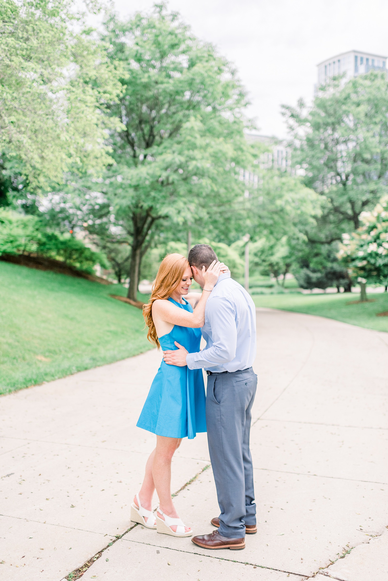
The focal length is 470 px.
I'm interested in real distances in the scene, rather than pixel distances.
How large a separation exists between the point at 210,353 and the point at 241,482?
86 centimetres

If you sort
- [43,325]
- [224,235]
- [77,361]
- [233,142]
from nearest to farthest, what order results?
[77,361] → [43,325] → [233,142] → [224,235]

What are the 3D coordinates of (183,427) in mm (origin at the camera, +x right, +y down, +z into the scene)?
(-64, 873, 3000)

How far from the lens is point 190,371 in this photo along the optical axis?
10.2 feet

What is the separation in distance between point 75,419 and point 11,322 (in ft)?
17.1

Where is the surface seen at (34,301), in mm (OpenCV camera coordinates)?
(-4233, 280, 12492)

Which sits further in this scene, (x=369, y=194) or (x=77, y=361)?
(x=369, y=194)

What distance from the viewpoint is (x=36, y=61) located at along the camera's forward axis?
7.26 m

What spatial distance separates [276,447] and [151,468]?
198 centimetres

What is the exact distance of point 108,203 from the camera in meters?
18.9

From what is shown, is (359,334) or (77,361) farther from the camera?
(359,334)

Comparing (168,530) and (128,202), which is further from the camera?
(128,202)

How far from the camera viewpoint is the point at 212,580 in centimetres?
259

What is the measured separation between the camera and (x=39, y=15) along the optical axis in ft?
23.9

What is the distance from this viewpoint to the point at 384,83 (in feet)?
79.4

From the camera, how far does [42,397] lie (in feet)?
20.9

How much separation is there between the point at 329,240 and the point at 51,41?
21.2 m

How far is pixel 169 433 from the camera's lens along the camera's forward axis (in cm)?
295

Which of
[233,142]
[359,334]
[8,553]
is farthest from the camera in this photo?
[233,142]

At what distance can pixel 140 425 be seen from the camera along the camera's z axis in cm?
310

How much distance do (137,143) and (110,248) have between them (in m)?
10.3

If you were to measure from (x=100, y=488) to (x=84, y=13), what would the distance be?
24.7 feet

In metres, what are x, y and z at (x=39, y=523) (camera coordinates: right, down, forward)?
(-1.04, 1.57, 3.18)
